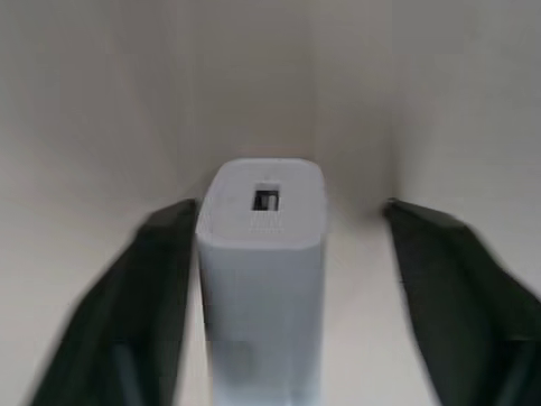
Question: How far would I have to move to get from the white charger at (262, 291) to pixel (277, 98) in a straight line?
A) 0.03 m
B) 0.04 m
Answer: B

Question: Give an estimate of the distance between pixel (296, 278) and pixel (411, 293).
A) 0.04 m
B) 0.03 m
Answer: B

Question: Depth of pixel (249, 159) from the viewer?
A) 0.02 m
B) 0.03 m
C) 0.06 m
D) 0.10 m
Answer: D

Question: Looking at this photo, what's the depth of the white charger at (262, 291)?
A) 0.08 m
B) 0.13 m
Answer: A

